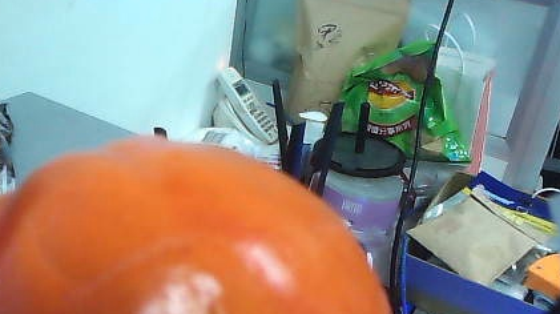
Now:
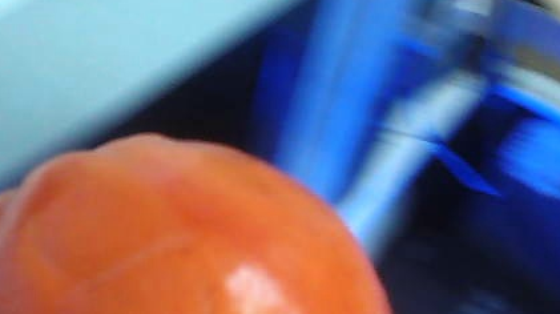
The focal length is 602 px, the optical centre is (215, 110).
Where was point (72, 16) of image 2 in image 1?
out of view
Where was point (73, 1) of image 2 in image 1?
out of view
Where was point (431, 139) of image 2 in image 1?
out of view
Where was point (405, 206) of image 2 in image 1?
out of view
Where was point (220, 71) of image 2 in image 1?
out of view
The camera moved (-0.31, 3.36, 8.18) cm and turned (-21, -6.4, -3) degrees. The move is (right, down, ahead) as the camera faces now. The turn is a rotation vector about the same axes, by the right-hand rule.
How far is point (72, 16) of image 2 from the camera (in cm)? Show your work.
In image 1: out of view, so can't triangulate
Depth by eye ≈ 22.0 cm
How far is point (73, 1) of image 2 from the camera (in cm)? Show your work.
In image 1: out of view, so can't triangulate
Depth by eye ≈ 22.7 cm
